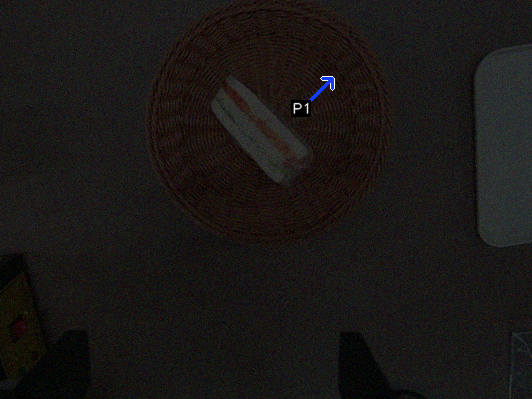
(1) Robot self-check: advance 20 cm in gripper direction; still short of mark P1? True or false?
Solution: True
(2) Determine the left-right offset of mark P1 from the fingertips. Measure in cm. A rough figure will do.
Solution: Right by 12 cm
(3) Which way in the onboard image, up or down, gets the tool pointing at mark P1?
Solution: Up
